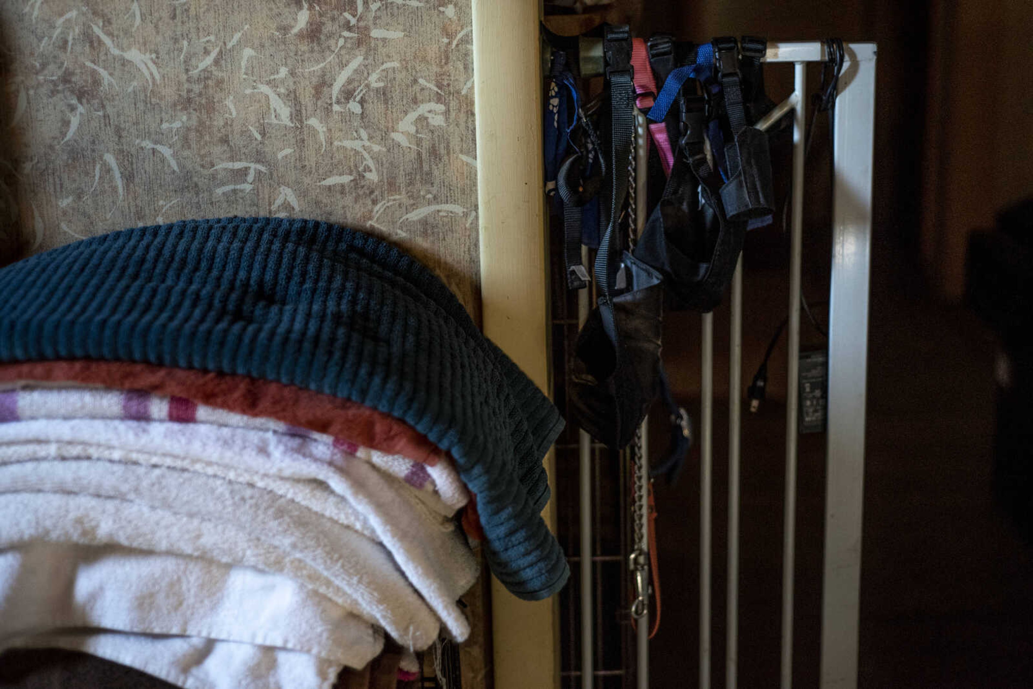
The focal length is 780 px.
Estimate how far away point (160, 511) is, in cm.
48.7
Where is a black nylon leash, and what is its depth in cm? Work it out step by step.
Position in the image: (617, 160)
Endpoints: (607, 334), (623, 27)
Span in the image = √((623 − 607)² + (334 − 27)²) = 307 px
Physical span ≈ 29.1 cm
Depth = focal length × physical span / span in the image = 780 × 29.1 / 307 = 73.9 cm
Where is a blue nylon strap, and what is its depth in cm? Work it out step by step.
Position in the image: (681, 80)
Endpoints: (649, 118), (712, 45)
Span in the image = √((712 − 649)² + (118 − 45)²) = 96 px
Physical span ≈ 9.3 cm
Depth = focal length × physical span / span in the image = 780 × 9.3 / 96 = 75.6 cm
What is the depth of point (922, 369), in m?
1.132
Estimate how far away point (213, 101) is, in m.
0.683
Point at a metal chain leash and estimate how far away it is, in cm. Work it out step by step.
Position in the image: (636, 445)
Endpoints: (636, 127), (636, 619)
Span in the image = 619 − 127 = 492 px
Physical span ≈ 55.2 cm
Depth = focal length × physical span / span in the image = 780 × 55.2 / 492 = 87.5 cm
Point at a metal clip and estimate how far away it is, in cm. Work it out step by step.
Position in the image: (639, 583)
Endpoints: (639, 550), (640, 618)
Span in the image = √((640 − 639)² + (618 − 550)²) = 68 px
Physical span ≈ 7.6 cm
Depth = focal length × physical span / span in the image = 780 × 7.6 / 68 = 87.2 cm
